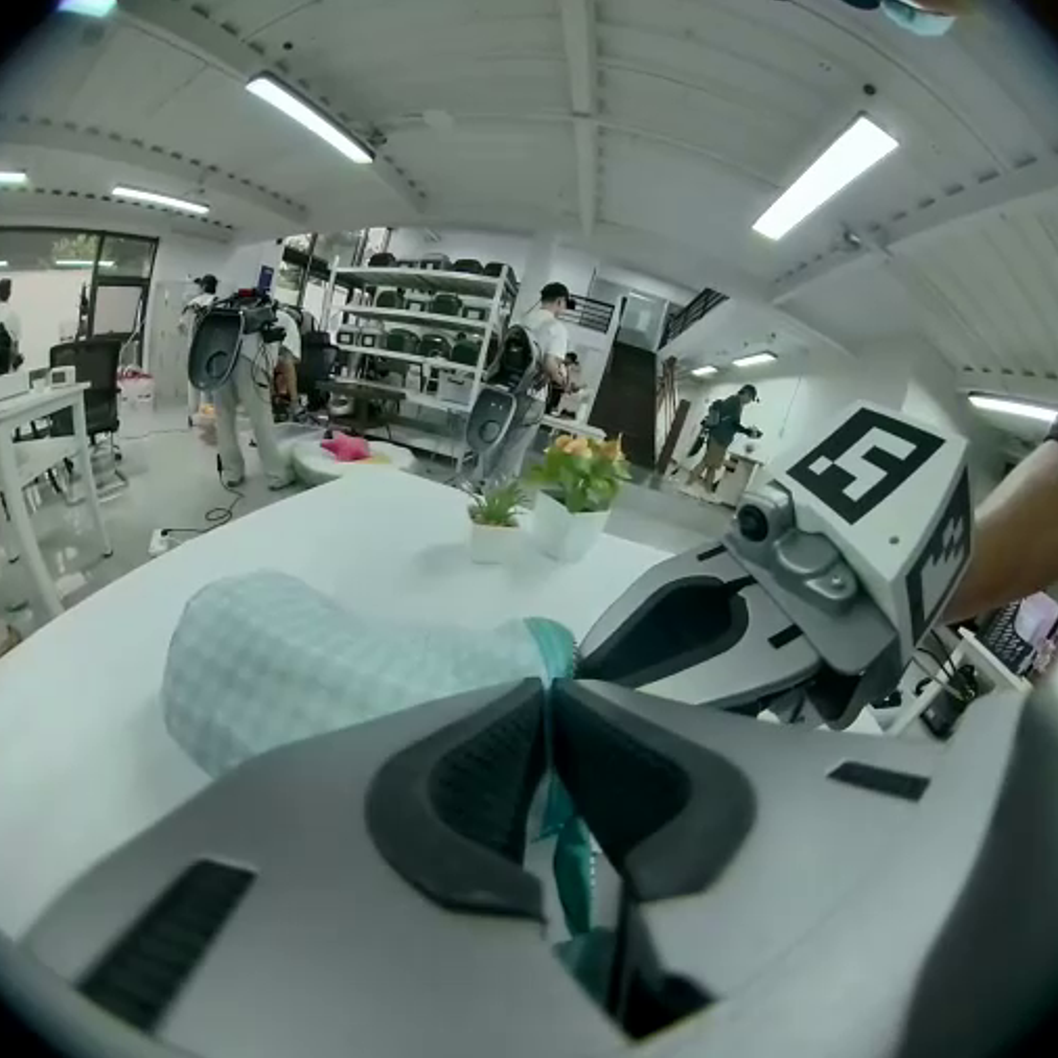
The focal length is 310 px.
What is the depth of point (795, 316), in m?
2.384
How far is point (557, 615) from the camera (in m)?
0.278
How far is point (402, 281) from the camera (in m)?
2.619
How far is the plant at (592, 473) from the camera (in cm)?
35.0
